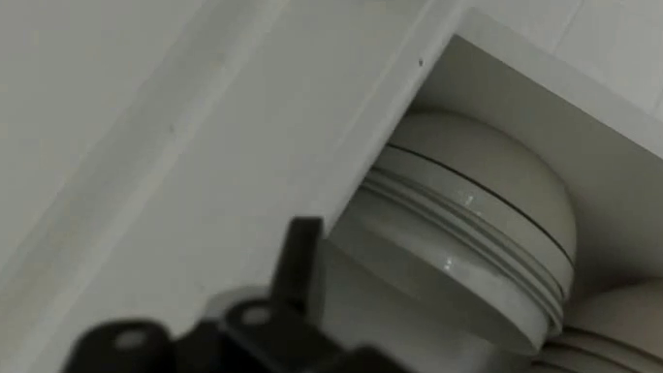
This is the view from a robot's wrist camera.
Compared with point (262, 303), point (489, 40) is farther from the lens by 27.3 centimeters.
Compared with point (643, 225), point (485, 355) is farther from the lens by 14.4 centimeters.
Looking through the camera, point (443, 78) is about 43.7 centimeters away.
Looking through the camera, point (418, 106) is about 47.9 centimeters away.
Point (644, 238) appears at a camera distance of 46.3 centimeters.
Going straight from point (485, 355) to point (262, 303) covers 50.9 centimeters.
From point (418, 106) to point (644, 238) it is 17.5 centimeters.
